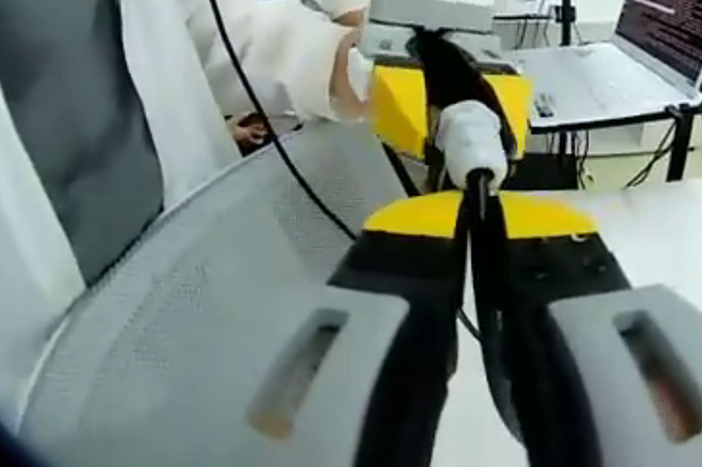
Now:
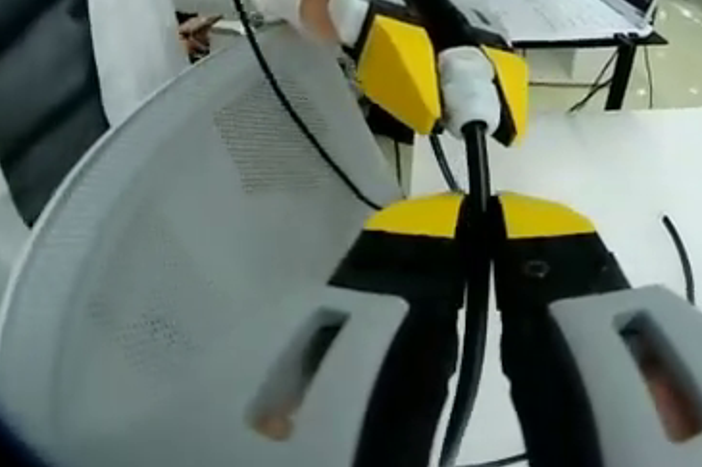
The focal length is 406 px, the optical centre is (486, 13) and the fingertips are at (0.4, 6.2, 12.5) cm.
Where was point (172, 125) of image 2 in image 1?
[224, 206]
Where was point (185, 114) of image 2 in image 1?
[237, 197]
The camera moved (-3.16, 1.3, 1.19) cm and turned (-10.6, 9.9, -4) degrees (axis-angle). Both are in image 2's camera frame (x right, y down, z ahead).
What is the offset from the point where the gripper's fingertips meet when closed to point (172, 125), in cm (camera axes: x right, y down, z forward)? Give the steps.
Same point in image 1: (224, 206)
Lens distortion: large, but it has little effect on this depth
Corrected for the turn = (224, 206) rotated by (10.6, -9.9, 4) degrees = (123, 118)
Parallax in x = 123 − 172 = -49 px
Pixels from centre = 123 − 486 = -363 px
Depth = (focal length × move right − pixels from centre × move ahead) / parallax = (406 × (-3.16) − (-363) × 1.19) / (-49) = (-1282.96 − (-431.97)) / (-49) = -850.99 / (-49) = 17.4 cm
Right of the camera ≈ -18.0 cm
Down from the camera ≈ 6.4 cm
Offset = (right, down, depth) − fingertips = (-18.0, 6.4, 17.4) − (0.4, 6.2, 12.5) = (-18.4, 0.2, 4.9) cm
Would the fingertips close on that exact spot? no
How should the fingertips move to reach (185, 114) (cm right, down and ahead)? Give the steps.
Same point in image 1: (237, 197)
Lens distortion: large, but it has little effect on this depth
Corrected for the turn = (237, 197) rotated by (10.6, -9.9, 4) degrees = (138, 109)
Parallax in x = 138 − 185 = -47 px
Pixels from centre = 138 − 486 = -348 px
Depth = (focal length × move right − pixels from centre × move ahead) / parallax = (406 × (-3.16) − (-348) × 1.19) / (-47) = (-1282.96 − (-414.12)) / (-47) = -868.84 / (-47) = 18.5 cm
Right of the camera ≈ -17.7 cm
Down from the camera ≈ 5.9 cm
Offset = (right, down, depth) − fingertips = (-17.7, 5.9, 18.5) − (0.4, 6.2, 12.5) = (-18.1, -0.3, 6.0) cm
Would the fingertips close on that exact spot? no
